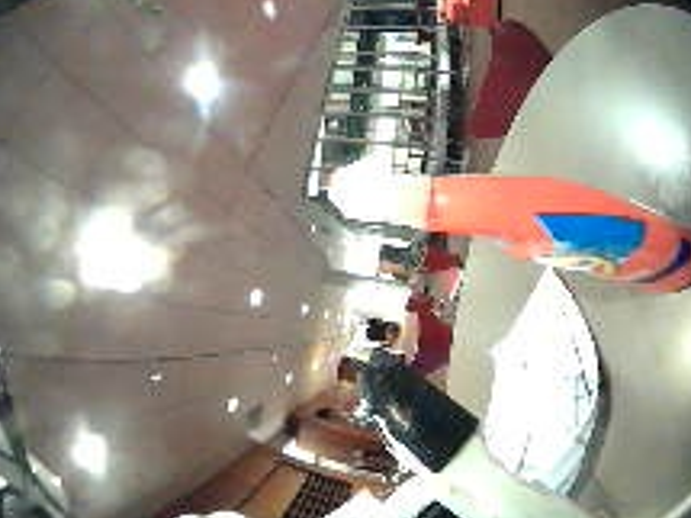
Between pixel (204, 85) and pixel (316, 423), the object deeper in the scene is pixel (316, 423).
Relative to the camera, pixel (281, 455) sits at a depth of 3.86 m.
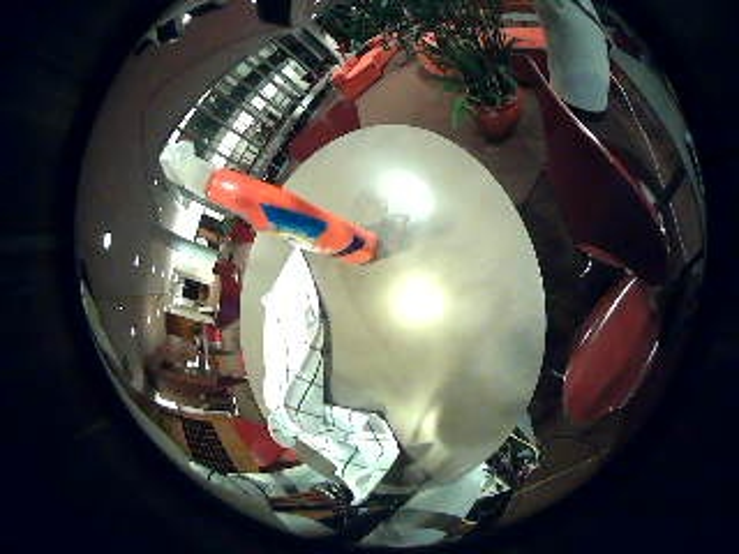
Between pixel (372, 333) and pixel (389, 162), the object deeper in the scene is pixel (389, 162).
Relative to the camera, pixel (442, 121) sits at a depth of 1.42 m.
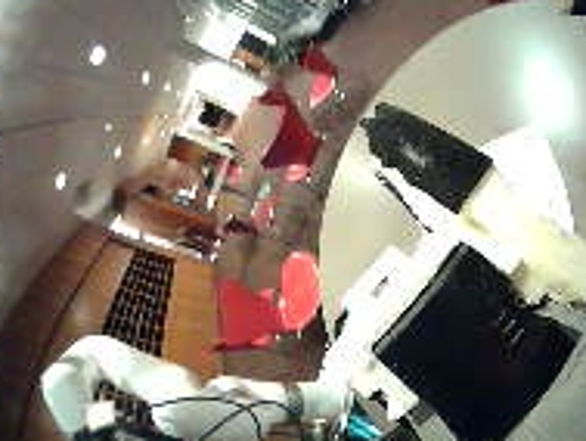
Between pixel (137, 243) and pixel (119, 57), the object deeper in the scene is pixel (137, 243).
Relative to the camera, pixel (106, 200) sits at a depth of 4.30 m.
